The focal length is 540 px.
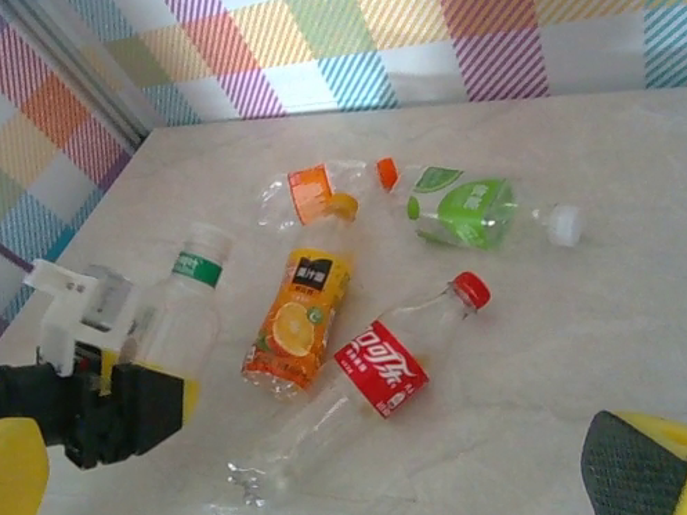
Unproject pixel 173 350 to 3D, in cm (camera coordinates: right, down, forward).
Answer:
(-12.3, 6.7, 38.6)

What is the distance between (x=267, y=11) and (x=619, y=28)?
0.372m

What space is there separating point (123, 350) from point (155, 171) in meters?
0.514

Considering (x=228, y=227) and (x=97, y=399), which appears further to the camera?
(x=228, y=227)

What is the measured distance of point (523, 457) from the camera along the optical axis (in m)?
0.382

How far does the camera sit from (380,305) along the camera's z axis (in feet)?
1.650

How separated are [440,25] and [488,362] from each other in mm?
349

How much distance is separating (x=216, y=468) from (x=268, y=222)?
0.850 ft

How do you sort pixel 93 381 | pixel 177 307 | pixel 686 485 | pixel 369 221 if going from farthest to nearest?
pixel 369 221
pixel 177 307
pixel 93 381
pixel 686 485

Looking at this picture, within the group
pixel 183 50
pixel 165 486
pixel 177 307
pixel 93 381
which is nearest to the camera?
pixel 93 381

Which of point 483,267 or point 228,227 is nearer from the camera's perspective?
point 483,267

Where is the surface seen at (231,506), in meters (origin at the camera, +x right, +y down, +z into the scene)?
(-0.091, 0.202, 0.441)

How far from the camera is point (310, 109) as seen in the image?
0.740 m

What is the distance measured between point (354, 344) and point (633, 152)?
1.005 feet

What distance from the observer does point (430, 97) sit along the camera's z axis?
647 mm

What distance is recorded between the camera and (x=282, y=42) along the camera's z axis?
0.658m

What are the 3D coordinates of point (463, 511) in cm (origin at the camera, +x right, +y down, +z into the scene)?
(8.1, 17.1, 37.6)

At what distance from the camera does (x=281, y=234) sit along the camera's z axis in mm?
616

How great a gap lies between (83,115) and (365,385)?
728 millimetres

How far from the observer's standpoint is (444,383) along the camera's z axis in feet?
1.430

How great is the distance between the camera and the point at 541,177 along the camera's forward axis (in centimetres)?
51.8

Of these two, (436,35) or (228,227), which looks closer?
(436,35)

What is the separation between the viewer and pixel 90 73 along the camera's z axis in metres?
0.838
